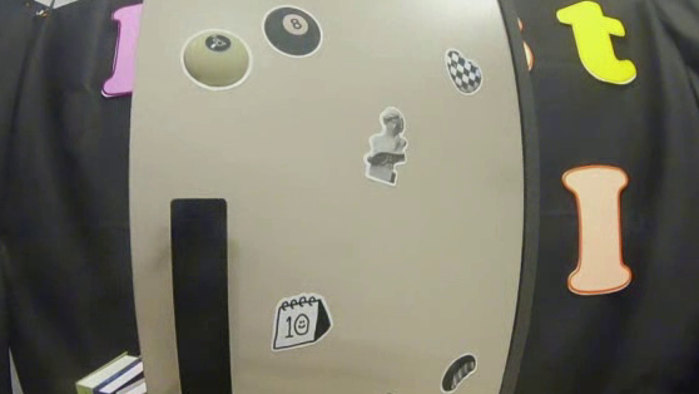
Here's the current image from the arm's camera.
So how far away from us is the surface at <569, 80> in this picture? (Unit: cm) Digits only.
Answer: 81.5
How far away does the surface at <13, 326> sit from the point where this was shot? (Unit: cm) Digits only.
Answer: 68.1
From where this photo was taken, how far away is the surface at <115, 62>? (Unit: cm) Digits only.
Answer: 73.6
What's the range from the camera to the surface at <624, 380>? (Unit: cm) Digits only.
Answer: 72.8
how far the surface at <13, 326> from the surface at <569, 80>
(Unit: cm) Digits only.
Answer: 145.4
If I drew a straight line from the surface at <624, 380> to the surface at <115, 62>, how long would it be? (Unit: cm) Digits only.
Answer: 142.5
